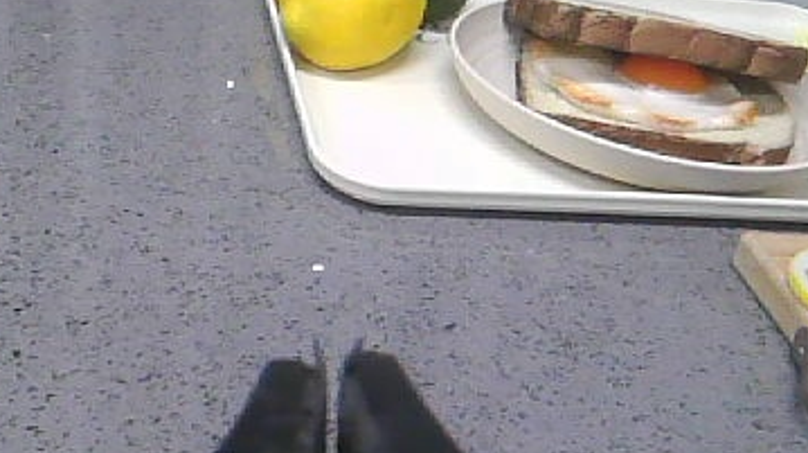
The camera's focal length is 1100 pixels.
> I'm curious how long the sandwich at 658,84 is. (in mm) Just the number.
134
